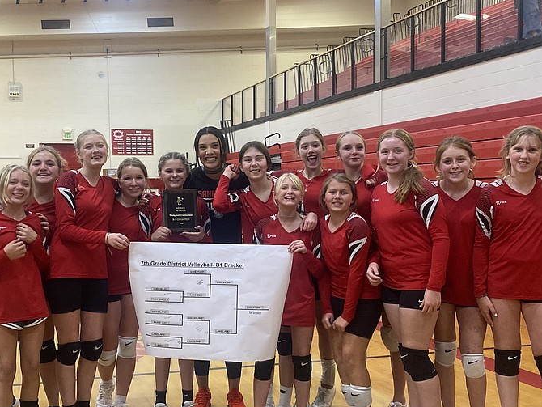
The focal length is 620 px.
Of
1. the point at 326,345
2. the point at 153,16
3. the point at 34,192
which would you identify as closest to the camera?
the point at 34,192

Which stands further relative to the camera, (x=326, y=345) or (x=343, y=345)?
(x=326, y=345)

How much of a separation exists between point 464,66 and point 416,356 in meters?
7.29

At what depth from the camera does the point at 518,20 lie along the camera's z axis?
8.70m

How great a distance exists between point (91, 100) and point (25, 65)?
7.26ft

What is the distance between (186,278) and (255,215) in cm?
62

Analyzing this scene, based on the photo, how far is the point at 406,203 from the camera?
330 centimetres

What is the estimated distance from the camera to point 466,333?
3410 mm

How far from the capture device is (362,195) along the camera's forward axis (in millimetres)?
3640

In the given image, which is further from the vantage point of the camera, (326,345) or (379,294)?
(326,345)

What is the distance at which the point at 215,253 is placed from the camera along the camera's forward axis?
11.1 feet

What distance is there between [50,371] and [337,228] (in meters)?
1.86

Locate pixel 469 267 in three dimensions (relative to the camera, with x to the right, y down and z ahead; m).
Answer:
(1.02, 0.34, 3.35)

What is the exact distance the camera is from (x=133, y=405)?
4.12m

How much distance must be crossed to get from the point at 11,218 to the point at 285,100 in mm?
12974

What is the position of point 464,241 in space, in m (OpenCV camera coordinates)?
(0.99, 0.20, 3.33)

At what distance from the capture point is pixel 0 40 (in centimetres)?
1765

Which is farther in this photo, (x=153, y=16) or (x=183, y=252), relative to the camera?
(x=153, y=16)

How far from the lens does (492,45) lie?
915 cm

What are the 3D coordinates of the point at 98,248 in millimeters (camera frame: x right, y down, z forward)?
(-950, 245, 3312)

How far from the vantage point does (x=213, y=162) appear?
149 inches

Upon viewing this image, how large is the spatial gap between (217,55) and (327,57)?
6.17 metres

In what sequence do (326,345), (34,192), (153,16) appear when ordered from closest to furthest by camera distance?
1. (34,192)
2. (326,345)
3. (153,16)
